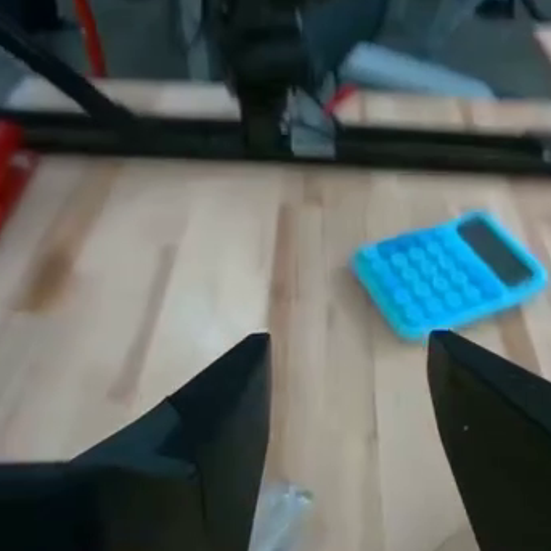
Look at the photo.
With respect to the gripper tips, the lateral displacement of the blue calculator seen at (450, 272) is 4.4 inches to the right.
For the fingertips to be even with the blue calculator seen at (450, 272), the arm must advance 13.5 inches.
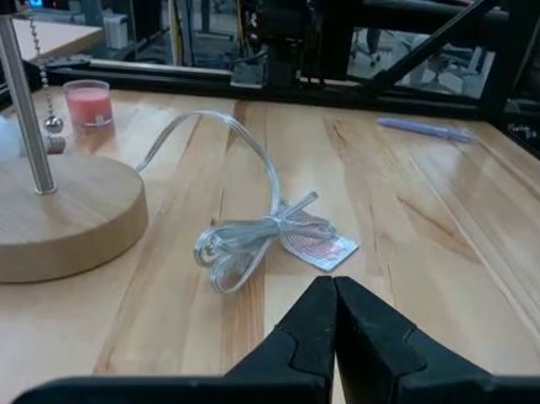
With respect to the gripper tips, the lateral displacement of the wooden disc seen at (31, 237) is 7.1 inches to the left.
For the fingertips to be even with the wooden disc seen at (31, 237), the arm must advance 5.4 inches.
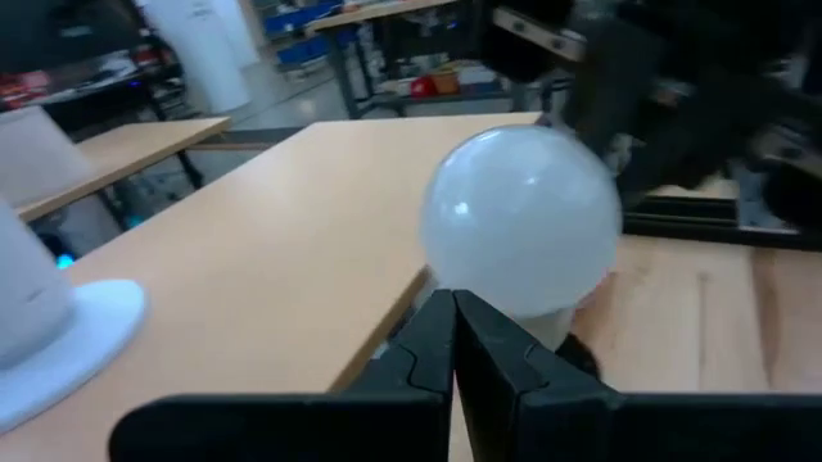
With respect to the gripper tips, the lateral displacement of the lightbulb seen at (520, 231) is 0.9 inches to the right.
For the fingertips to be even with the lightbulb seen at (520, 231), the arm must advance 1.1 inches.
